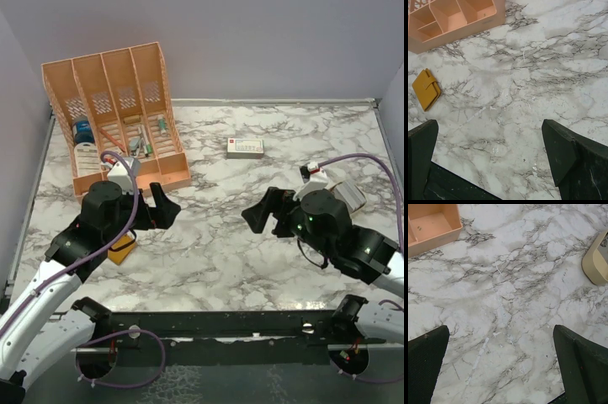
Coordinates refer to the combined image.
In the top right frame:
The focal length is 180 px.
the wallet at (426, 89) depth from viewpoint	49.3 cm.
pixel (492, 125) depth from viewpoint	39.8 cm.
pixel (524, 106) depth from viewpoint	37.2 cm.
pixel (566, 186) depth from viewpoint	10.3 cm.
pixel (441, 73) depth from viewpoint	50.0 cm.
